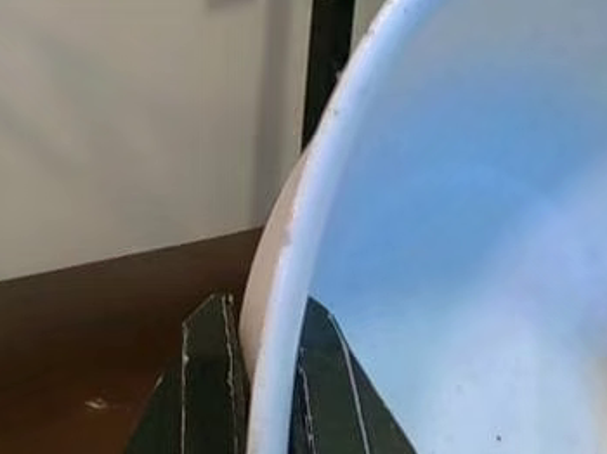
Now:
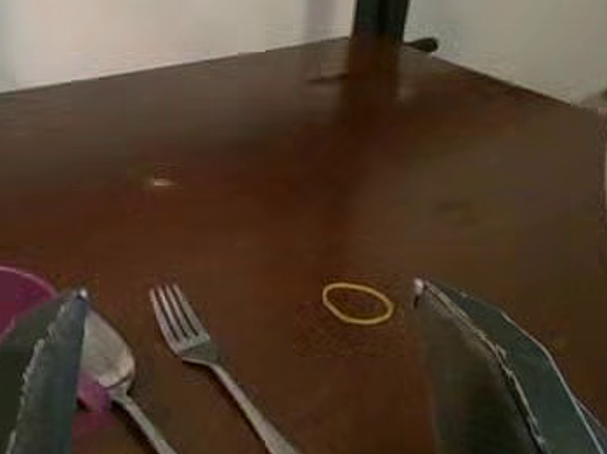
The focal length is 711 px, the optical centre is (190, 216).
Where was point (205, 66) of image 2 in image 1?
[154, 256]
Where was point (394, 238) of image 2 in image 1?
out of view
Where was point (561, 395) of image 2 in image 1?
on the gripper
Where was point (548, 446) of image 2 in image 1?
on the gripper
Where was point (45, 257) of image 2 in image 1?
out of view
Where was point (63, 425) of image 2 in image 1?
on the gripper
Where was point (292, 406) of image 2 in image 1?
out of view
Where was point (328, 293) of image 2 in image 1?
out of view
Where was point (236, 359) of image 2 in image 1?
out of view
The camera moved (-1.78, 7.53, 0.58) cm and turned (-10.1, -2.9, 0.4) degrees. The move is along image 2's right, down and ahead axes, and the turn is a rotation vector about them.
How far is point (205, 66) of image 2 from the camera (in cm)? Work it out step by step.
Match in image 1: (154, 256)
Lens distortion: small
Without the rotation = (154, 256) rotated by (10.1, 2.9, -0.4) degrees = (190, 130)
Shift in y = 130 - 66 = 64 px
Pixels from centre = 130 - 216 = -86 px
Depth = (focal length * move down - pixels from centre * move ahead) / shift = (711 * 7.53 - (-86) * 0.58) / 64 = (5353.83 - (-49.88)) / 64 = 5403.71 / 64 = 84.4 cm
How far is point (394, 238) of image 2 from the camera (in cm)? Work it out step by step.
Match in image 1: out of view, so can't triangulate
Estimated depth: about 49.9 cm
